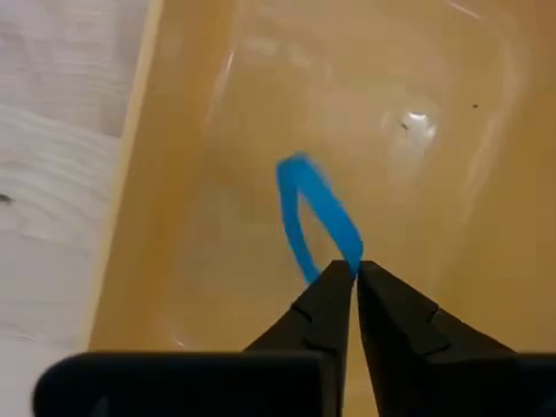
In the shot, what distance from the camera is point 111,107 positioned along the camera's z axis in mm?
137

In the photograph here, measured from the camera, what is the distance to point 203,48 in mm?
124

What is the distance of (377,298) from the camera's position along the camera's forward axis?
8.1cm

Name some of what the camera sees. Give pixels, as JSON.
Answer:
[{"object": "blue rubber band", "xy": [315, 222]}]

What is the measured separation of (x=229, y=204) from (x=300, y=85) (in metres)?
0.052

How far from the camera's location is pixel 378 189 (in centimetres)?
14.8

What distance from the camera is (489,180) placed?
143 mm

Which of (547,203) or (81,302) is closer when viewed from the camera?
(547,203)

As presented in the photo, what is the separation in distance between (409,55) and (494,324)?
0.345 ft

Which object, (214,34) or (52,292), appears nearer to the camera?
(214,34)

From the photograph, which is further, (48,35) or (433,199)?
(433,199)

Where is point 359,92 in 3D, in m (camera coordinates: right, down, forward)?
(0.031, -0.043, 0.137)

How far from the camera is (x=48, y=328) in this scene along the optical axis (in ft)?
0.524

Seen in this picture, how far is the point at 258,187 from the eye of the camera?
5.72 inches

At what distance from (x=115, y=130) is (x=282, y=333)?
0.352 feet

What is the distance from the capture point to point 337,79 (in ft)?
0.445

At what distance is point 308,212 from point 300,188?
11 mm

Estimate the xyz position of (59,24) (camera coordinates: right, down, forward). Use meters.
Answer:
(-0.071, -0.060, 0.129)
